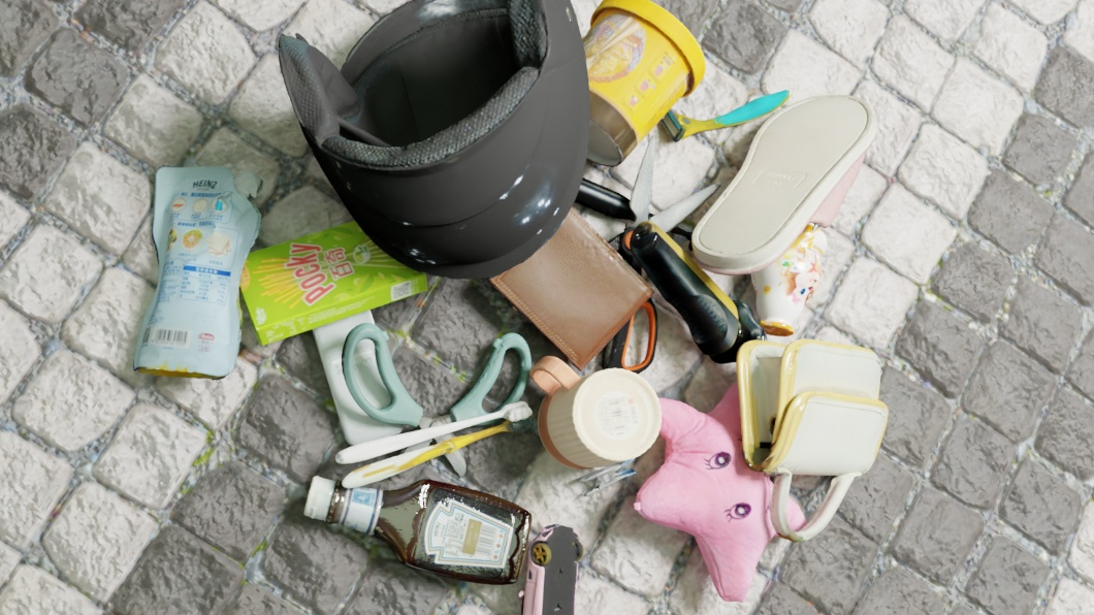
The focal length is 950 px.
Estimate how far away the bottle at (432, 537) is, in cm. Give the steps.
Opposite edges: (307, 494), (526, 550)
True size parallel to the image plane: about 19.8 cm
Apparent size = sqrt((526 - 307)^2 + (550 - 494)^2) = 226 px
Depth = focal length * true size / apparent size = 950 * 19.8 / 226 = 83.2 cm
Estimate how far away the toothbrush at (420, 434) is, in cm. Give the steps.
Opposite edges: (335, 460), (529, 408)
True size parallel to the image plane: about 17.6 cm
Apparent size = sqrt((529 - 335)^2 + (460 - 408)^2) = 201 px
Depth = focal length * true size / apparent size = 950 * 17.6 / 201 = 83.2 cm
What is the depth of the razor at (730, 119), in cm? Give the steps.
Opposite edges: (661, 122), (788, 98)
True size parallel to the image plane: about 12.7 cm
Apparent size = sqrt((788 - 661)^2 + (122 - 98)^2) = 129 px
Depth = focal length * true size / apparent size = 950 * 12.7 / 129 = 93.5 cm
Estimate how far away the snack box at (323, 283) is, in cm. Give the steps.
Opposite edges: (255, 331), (427, 275)
True size parallel to the image plane: about 16.0 cm
Apparent size = sqrt((427 - 255)^2 + (331 - 275)^2) = 181 px
Depth = focal length * true size / apparent size = 950 * 16.0 / 181 = 84.0 cm
